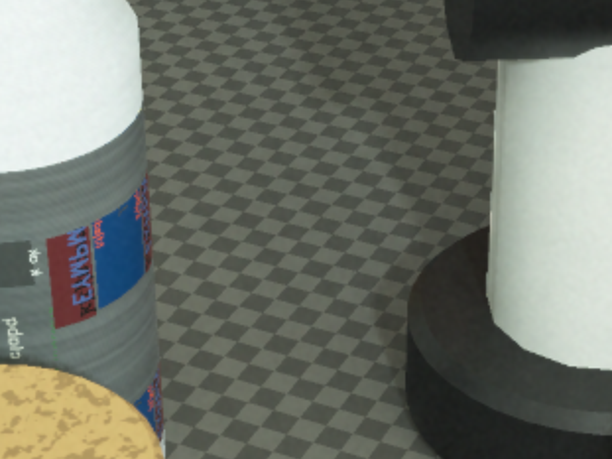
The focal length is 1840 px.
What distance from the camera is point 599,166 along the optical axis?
45.6 centimetres

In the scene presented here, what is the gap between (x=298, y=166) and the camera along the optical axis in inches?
25.58

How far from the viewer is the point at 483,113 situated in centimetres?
68.2

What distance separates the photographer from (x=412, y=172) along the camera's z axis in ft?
2.117

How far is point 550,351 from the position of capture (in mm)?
491
